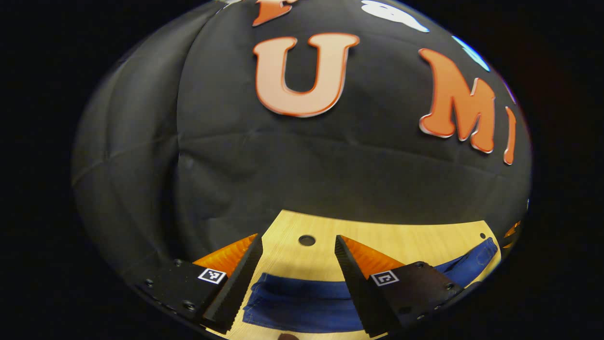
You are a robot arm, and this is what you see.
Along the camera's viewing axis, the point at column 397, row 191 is 41.2 cm out.
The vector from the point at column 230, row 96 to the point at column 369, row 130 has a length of 38.7 cm.
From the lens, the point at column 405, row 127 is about 31.2 cm away.
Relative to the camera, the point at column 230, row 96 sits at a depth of 35.1 cm.
